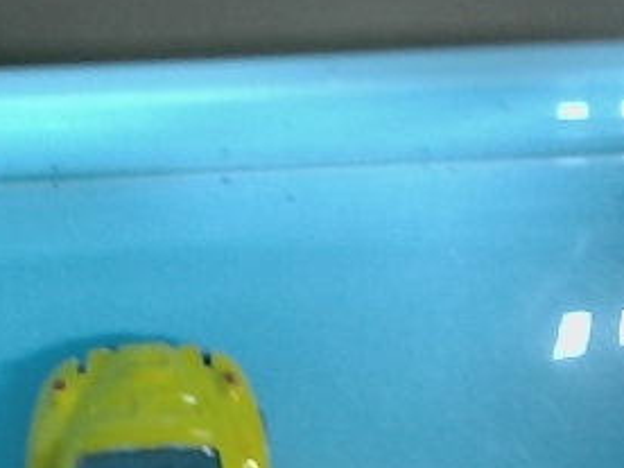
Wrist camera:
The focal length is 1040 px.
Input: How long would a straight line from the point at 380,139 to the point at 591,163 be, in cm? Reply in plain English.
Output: Straight-line distance, the point at 380,139 to the point at 591,163: 4.8 cm.
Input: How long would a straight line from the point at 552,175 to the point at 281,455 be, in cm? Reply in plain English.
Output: Straight-line distance, the point at 552,175 to the point at 281,455: 8.6 cm.
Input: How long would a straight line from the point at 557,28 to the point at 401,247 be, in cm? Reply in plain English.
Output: Straight-line distance, the point at 557,28 to the point at 401,247: 6.1 cm.
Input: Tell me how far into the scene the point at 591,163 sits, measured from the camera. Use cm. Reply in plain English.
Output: The camera is separated from the point at 591,163 by 24.0 cm.
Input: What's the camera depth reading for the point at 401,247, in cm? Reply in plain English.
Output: The point at 401,247 is at a depth of 23.3 cm.
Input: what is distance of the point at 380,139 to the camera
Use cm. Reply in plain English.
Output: The depth of the point at 380,139 is 22.9 cm.
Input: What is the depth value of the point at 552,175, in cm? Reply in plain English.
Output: Seen from the camera, the point at 552,175 lies at a depth of 23.8 cm.
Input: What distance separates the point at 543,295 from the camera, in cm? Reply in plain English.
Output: The point at 543,295 has a depth from the camera of 23.9 cm.
